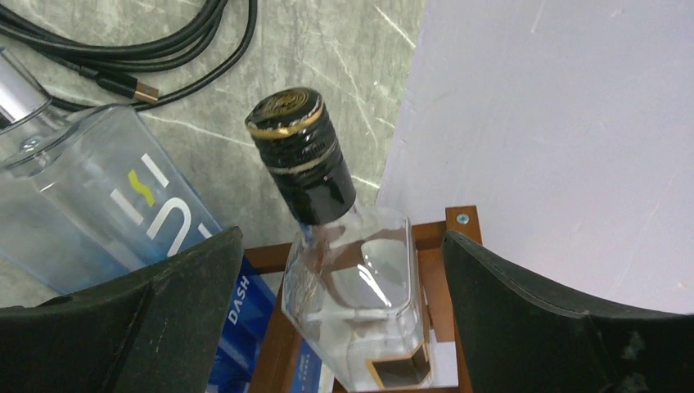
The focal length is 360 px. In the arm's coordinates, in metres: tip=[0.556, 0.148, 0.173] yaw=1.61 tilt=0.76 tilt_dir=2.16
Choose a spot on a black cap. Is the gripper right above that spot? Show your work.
Black cap: pixel (290, 127)
Going straight down, the gripper lands at: (334, 235)
Offset right in the picture: about -0.018 m
Offset up in the picture: about 0.052 m
Picture right, in the arm's axes = (cos(yaw), sin(yaw)) = (cos(1.61), sin(1.61)) = (-0.039, 0.999)
Picture up, in the arm's axes = (-sin(yaw), cos(yaw)) = (-0.999, -0.039)
Move = offset right * picture right + offset up * picture up = -0.018 * (-0.039, 0.999) + 0.052 * (-0.999, -0.039) = (-0.051, -0.020) m
Target = tip + move = (0.556, 0.148) + (-0.051, -0.020) = (0.505, 0.128) m
Distance to move = sqrt((-0.051)^2 + (-0.020)^2) = 0.055 m
Lined up (within 0.02 m)? 0.055 >= 0.02, so no
